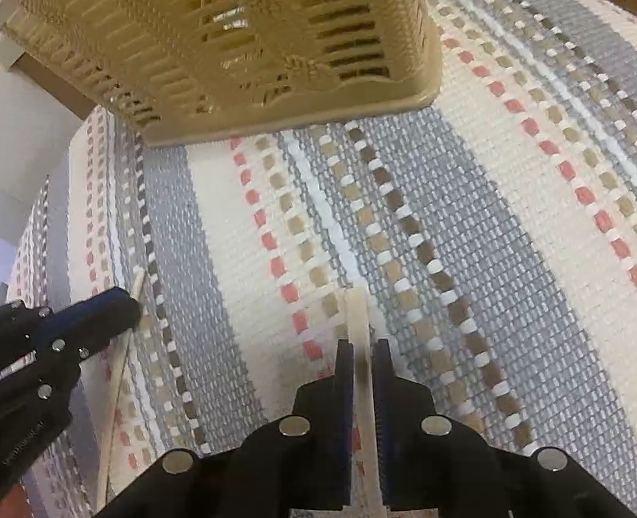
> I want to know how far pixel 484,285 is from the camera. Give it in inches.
4.9 inches
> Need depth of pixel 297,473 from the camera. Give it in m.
0.070 metres
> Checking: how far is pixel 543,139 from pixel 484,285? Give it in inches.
2.7 inches
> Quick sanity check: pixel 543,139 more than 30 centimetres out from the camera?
No
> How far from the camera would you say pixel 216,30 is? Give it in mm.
120 millimetres
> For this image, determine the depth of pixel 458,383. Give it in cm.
12.0 centimetres
